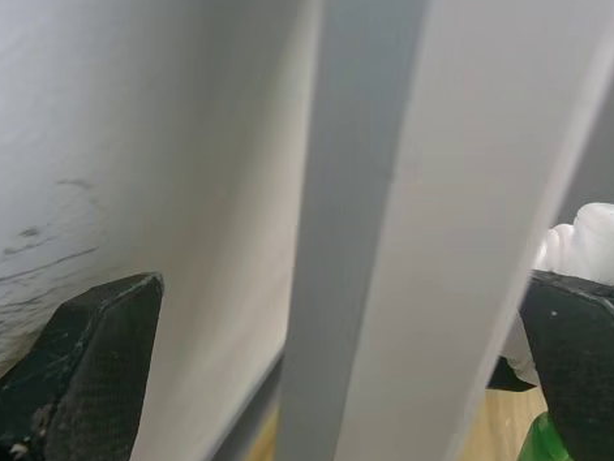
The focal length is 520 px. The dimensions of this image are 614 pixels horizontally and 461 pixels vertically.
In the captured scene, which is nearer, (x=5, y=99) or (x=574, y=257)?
(x=5, y=99)

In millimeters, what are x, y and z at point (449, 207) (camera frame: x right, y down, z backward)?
(18, -3, -65)

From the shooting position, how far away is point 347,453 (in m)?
0.086

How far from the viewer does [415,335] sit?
7.5 cm

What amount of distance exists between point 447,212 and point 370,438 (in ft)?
0.135

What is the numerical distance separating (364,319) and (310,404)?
0.021 meters

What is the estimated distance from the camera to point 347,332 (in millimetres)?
77

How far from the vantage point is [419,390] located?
0.078 m

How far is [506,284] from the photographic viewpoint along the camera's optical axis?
0.069m

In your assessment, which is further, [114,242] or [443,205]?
[114,242]

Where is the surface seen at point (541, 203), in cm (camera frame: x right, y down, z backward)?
(3.0, -0.3, -6.6)

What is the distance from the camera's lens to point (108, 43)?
84mm

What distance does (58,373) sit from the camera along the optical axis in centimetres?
6.2

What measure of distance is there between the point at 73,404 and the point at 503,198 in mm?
59

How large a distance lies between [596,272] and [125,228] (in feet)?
0.296

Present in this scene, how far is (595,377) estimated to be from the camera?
76mm

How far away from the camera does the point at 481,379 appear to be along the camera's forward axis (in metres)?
0.077

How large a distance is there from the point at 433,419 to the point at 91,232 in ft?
0.217

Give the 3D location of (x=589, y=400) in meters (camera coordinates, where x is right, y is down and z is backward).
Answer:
(0.043, 0.026, -0.077)

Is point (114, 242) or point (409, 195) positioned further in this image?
point (114, 242)

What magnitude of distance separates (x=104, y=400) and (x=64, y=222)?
3.1 centimetres
